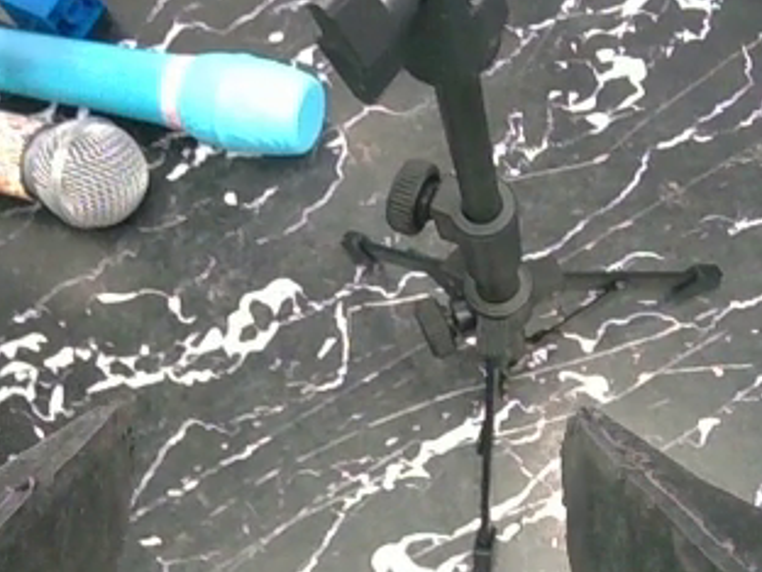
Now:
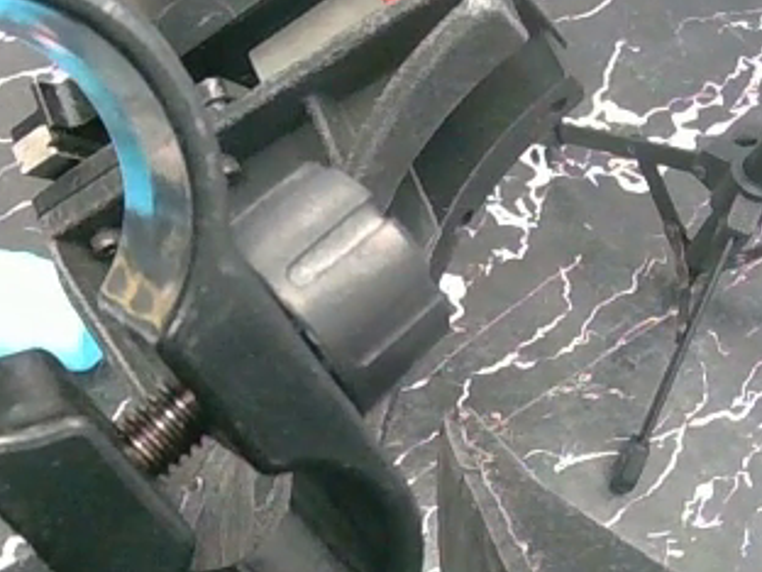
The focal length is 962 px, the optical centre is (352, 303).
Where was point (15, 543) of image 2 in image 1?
[250, 300]
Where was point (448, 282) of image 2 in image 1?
[625, 63]
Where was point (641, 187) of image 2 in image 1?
out of view
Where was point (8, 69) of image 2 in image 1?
out of view
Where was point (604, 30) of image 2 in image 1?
out of view
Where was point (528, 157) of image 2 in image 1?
out of view
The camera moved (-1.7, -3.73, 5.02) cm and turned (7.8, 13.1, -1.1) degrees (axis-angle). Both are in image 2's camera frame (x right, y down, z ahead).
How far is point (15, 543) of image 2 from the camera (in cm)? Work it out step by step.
Same point in image 1: (250, 300)
Lens distortion: small
Corrected for the turn = (250, 300) rotated by (-7.8, -13.1, 1.1) degrees = (14, 431)
Shift in y = 431 - 543 = -112 px
Pixels from centre = 431 - 303 = 128 px
Depth = (focal length * move down - pixels from centre * move ahead) / shift = (962 * (-3.73) - 128 * 5.02) / (-112) = (-3588.26 - 642.56) / (-112) = -4230.82 / (-112) = 37.8 cm
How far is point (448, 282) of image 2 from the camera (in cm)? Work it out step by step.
Same point in image 1: (625, 63)
Lens distortion: small
Corrected for the turn = (625, 63) rotated by (-7.8, -13.1, 1.1) degrees = (397, 208)
Shift in y = 208 - 282 = -74 px
Pixels from centre = 208 - 303 = -95 px
Depth = (focal length * move down - pixels from centre * move ahead) / shift = (962 * (-3.73) - (-95) * 5.02) / (-74) = (-3588.26 - (-476.9)) / (-74) = -3111.36 / (-74) = 42.0 cm
